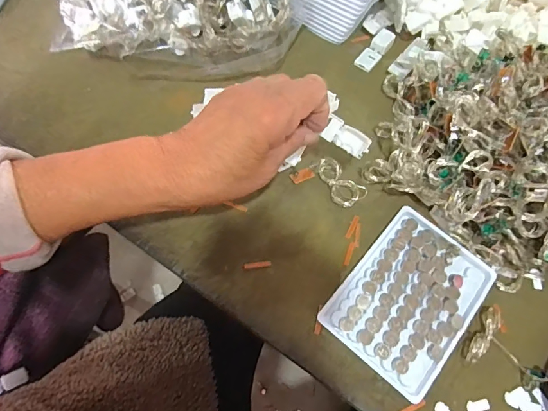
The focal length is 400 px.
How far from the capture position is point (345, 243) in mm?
341

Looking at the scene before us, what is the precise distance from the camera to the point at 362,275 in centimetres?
32.9

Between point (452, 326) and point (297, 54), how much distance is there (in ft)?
0.984

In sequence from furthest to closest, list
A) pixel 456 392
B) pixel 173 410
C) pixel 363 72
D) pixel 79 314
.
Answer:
pixel 79 314 → pixel 363 72 → pixel 173 410 → pixel 456 392

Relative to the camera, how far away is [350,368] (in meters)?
0.302

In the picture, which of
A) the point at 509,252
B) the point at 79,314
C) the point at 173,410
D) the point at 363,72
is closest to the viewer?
the point at 509,252

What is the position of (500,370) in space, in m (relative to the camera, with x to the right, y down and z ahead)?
(0.174, 0.126, 0.306)

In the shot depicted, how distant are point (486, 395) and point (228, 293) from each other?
0.686ft

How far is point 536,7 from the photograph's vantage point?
0.403 metres

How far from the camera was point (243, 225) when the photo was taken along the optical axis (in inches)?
13.45

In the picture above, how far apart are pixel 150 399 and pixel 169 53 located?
33.0 cm

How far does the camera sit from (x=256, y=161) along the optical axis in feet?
0.892

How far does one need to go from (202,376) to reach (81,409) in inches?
4.42

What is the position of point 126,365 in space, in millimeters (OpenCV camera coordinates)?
(-151, 165, 413)

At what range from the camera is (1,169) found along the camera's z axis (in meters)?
0.245

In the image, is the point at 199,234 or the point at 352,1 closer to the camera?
the point at 199,234

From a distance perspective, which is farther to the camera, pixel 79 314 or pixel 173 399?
pixel 79 314

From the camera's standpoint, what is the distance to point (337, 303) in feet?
1.038

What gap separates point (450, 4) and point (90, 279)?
529mm

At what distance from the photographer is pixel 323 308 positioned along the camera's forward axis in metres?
0.313

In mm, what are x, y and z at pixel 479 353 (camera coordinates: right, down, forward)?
(157, 113, 305)

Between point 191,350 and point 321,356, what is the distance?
18.4 centimetres
